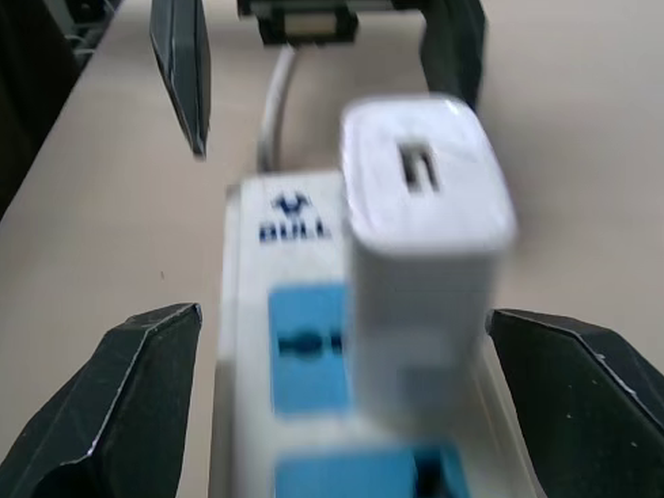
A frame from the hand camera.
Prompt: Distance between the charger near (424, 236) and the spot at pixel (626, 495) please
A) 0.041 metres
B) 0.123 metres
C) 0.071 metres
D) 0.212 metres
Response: A) 0.041 metres

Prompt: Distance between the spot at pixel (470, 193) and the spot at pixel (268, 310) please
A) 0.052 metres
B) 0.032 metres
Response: A) 0.052 metres

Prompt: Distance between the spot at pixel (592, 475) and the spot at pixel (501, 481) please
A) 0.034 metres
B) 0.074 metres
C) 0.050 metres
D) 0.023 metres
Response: D) 0.023 metres

